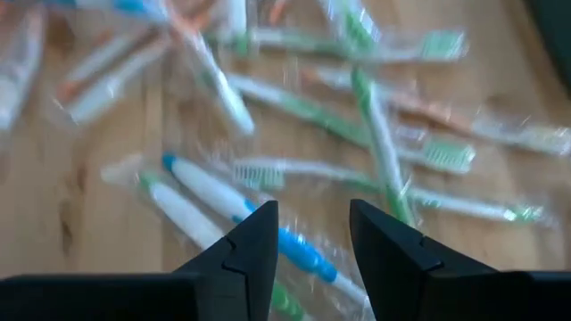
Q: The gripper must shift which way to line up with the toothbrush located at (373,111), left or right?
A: right
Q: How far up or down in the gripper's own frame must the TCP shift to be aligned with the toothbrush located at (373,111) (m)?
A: 0.021 meters up
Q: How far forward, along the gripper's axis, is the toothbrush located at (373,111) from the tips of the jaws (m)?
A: 0.087 meters
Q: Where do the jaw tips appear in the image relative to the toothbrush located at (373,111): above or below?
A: below
